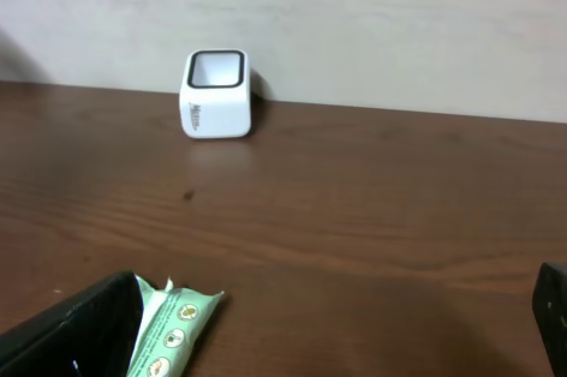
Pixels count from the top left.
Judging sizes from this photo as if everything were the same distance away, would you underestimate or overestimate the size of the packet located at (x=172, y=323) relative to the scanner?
overestimate
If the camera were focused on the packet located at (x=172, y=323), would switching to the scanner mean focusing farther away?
yes
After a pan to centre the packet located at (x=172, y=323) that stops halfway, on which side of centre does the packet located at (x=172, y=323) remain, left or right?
left
